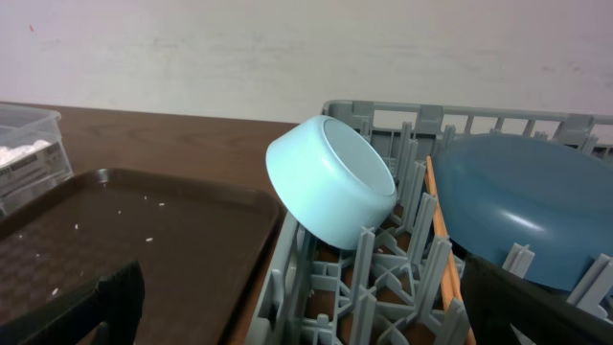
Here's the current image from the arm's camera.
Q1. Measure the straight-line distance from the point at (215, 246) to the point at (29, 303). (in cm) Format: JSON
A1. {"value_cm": 16.4}

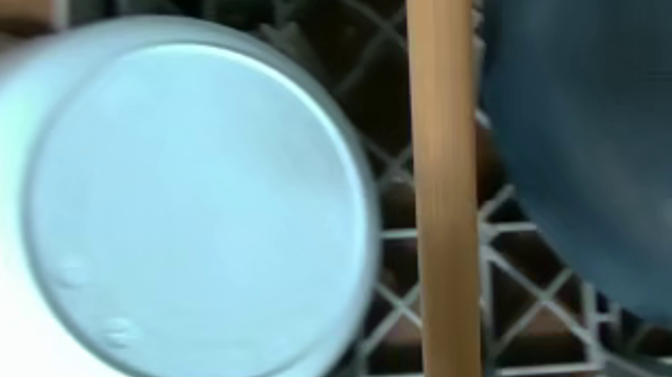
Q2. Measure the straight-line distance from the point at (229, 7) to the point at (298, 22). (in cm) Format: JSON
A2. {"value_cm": 2.7}

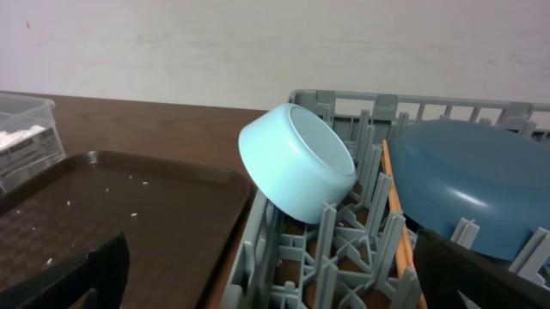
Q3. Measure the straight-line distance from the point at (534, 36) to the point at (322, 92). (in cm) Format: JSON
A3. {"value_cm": 39.1}

